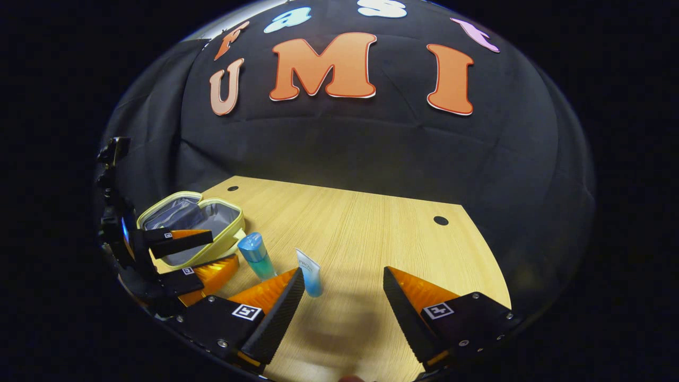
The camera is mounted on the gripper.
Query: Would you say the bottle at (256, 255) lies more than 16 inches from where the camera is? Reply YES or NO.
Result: NO
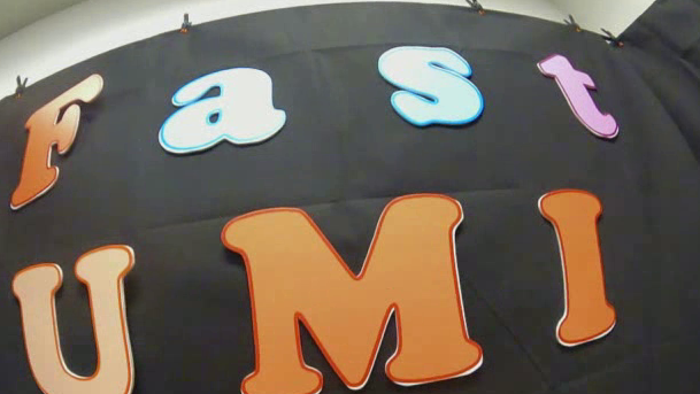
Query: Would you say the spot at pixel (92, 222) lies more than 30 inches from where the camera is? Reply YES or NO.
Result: NO
